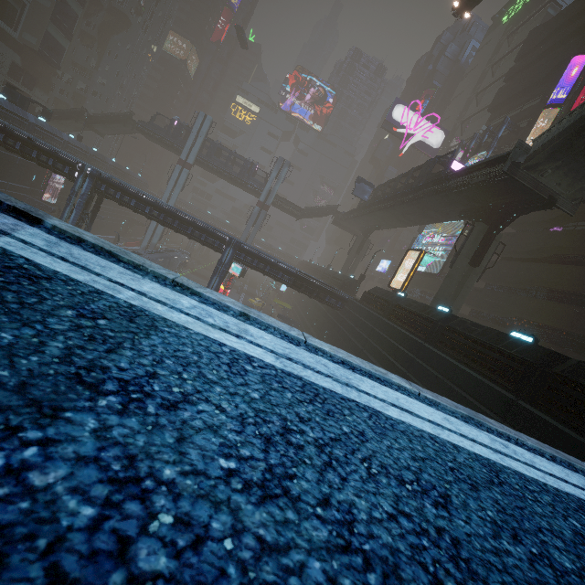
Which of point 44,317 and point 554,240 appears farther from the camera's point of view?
point 554,240

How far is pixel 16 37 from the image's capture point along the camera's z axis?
1828 inches

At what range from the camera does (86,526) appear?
1.75ft

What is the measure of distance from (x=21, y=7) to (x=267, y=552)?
76350 millimetres

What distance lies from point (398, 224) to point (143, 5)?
7336 centimetres

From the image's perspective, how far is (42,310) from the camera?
1.12 m

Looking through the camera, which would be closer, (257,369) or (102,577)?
(102,577)

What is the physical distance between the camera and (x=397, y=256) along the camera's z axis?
65125 mm

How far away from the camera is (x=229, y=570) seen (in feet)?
1.90

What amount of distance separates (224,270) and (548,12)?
71504 mm

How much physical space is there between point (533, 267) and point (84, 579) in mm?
31676

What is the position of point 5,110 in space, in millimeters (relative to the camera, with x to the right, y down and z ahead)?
(-29773, -18947, 30391)

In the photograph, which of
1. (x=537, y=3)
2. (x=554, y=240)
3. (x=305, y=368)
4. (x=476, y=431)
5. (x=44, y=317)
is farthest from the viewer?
(x=537, y=3)

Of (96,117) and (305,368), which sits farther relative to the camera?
(96,117)

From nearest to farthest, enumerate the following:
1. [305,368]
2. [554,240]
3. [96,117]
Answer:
1. [305,368]
2. [554,240]
3. [96,117]

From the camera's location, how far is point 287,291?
226 ft

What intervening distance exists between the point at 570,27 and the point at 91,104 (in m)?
82.8

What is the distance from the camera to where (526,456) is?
8.32 feet

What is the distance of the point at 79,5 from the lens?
50750 millimetres

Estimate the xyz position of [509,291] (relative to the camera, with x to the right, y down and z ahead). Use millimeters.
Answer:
(20201, -128, 27219)

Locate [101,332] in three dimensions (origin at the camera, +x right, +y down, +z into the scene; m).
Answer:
(-0.76, 0.16, 1.17)

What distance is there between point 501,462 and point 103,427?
2.48 metres

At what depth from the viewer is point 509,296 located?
995 inches
